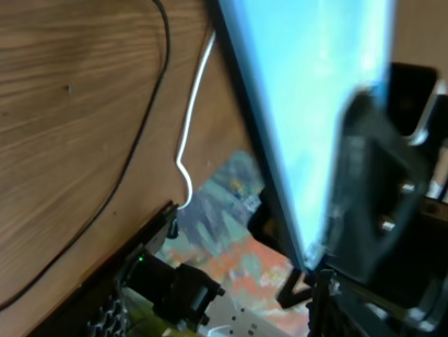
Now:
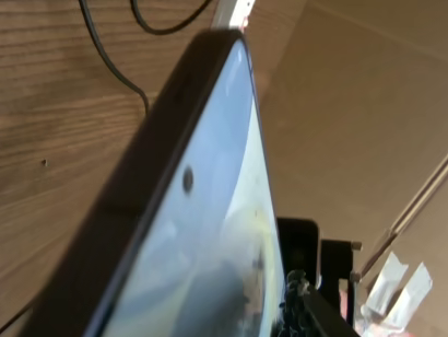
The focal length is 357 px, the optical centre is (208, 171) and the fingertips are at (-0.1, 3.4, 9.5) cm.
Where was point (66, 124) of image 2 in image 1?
[84, 44]
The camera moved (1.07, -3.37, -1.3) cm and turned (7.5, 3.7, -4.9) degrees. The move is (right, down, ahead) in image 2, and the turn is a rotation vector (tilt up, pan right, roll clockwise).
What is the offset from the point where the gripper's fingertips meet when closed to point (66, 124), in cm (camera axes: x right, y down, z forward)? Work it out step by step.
In image 1: (84, 44)
Lens distortion: small
Corrected for the turn = (84, 44) rotated by (-7.5, -3.7, 4.9) degrees = (72, 81)
Shift in y = 81 - 124 = -43 px
Pixels from centre = 81 - 171 = -90 px
Depth = (focal length * move down - pixels from centre * move ahead) / shift = (357 * (-3.37) - (-90) * (-1.3)) / (-43) = (-1203.09 - 117) / (-43) = -1320.09 / (-43) = 30.7 cm
Right of the camera: about -12.4 cm
Down from the camera: about -4.1 cm
Offset = (right, down, depth) - fingertips = (-12.4, -4.1, 30.7) - (-0.1, 3.4, 9.5) = (-12.3, -7.5, 21.2) cm
If I closed now, would that point be between the fingertips? no
